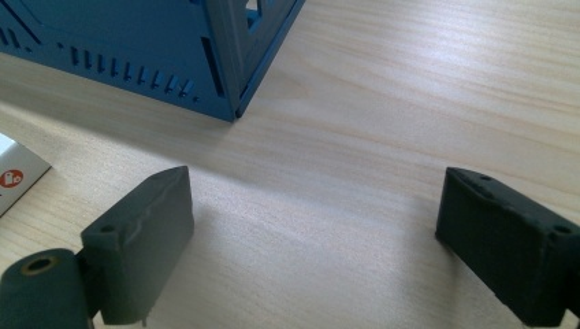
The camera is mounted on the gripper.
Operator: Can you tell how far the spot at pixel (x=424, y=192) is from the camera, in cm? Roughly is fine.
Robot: 11
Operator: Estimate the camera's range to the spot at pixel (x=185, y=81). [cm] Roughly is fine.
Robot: 11
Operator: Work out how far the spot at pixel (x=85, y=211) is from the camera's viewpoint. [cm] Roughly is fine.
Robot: 10
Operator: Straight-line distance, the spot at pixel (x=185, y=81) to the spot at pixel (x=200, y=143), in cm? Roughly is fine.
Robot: 2
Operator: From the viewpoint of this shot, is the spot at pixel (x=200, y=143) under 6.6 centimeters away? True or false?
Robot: false
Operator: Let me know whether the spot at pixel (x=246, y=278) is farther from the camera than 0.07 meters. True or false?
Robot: true
